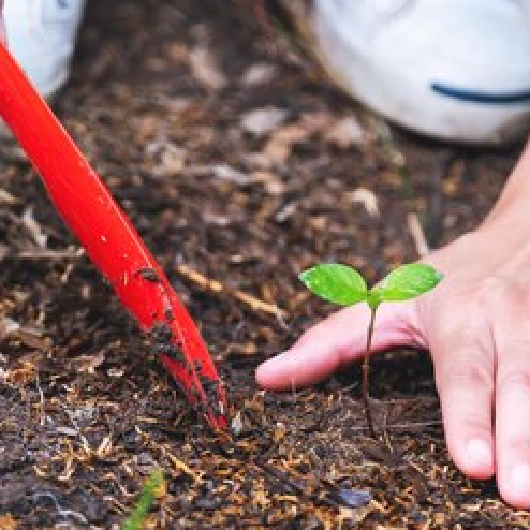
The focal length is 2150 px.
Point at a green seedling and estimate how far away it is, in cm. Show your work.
Pixel: (374, 297)
Endpoints: (361, 273), (367, 432)
Span in pixels = sqrt((367 - 361)^2 + (432 - 273)^2) = 159 px
Real span ≈ 5.9 cm
Depth = focal length * real span / span in pixels = 2150 * 5.9 / 159 = 79.8 cm
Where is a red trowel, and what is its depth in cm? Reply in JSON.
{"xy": [93, 217], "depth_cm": 84.7}
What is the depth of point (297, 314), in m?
0.95
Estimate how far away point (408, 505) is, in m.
0.82
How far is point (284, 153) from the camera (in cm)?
106.5
